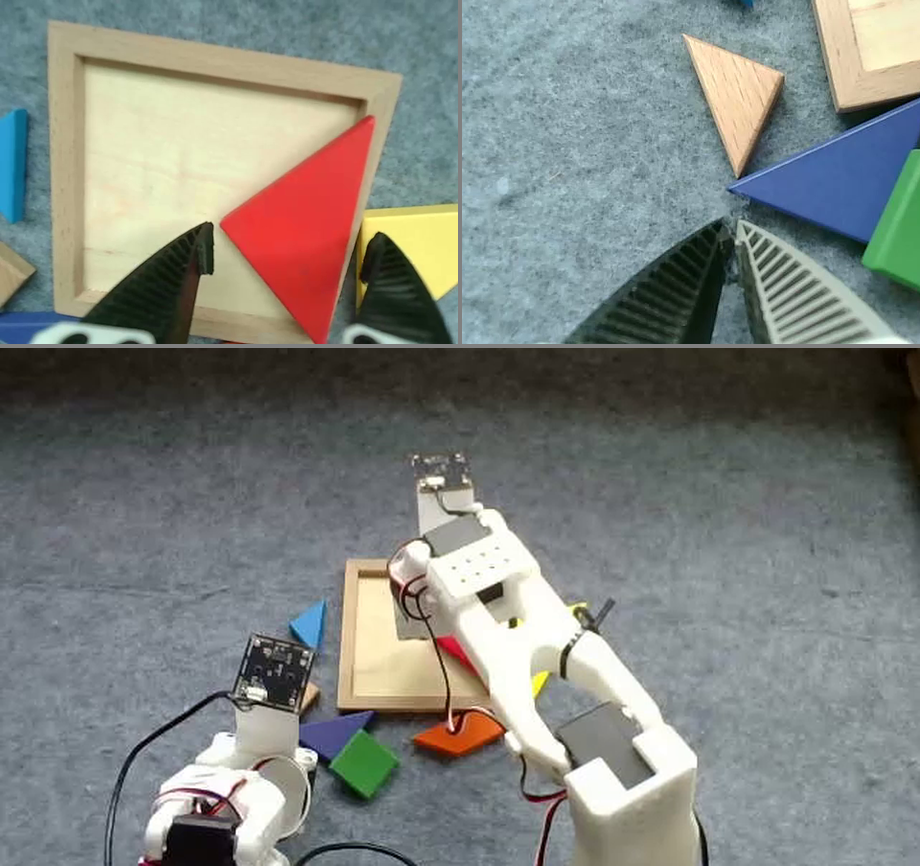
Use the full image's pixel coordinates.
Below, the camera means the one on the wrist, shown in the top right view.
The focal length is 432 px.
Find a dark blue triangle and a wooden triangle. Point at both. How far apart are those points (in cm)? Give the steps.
Dark blue triangle: pixel (844, 176), depth ≈ 12.6 cm
Wooden triangle: pixel (737, 98), depth ≈ 13.2 cm
Offset in the image plane ≈ 3.9 cm
Depth offset = 13.2 - 12.6 = 0.6 cm
Total distance = √(offset in the image plane² + depth offset²) = √(3.9² + 0.6²) = 3.9 cm
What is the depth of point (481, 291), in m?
0.142
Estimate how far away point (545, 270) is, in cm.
14.1
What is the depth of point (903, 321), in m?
0.130
